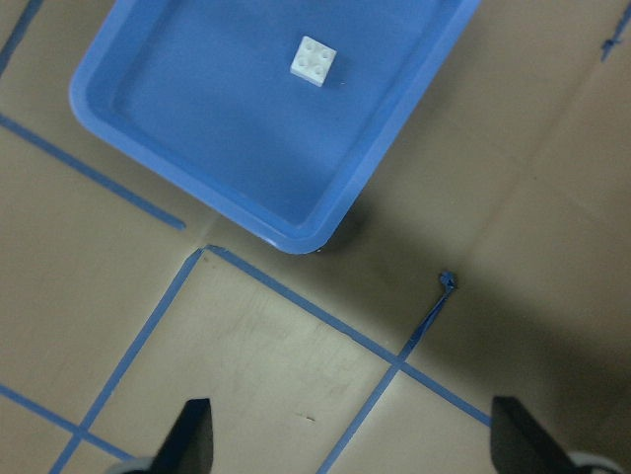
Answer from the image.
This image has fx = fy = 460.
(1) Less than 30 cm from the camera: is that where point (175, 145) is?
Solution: nope
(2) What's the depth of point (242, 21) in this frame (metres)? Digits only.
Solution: 0.431
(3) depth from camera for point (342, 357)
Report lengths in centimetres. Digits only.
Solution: 48.2
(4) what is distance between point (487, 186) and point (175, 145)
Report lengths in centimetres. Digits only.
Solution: 31.5
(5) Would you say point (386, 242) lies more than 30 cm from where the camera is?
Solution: yep
